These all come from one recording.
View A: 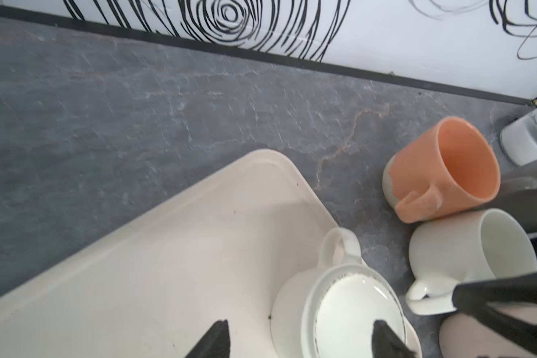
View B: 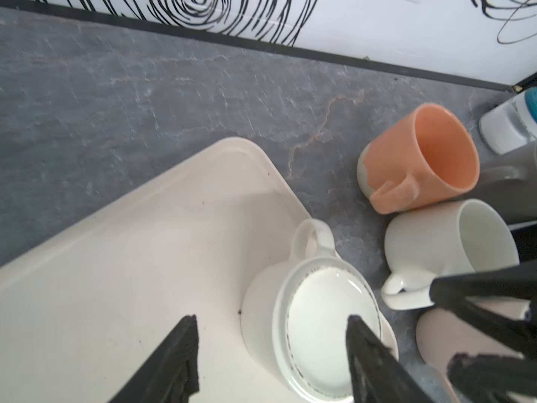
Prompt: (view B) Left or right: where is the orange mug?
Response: Right

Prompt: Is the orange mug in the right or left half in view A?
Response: Right

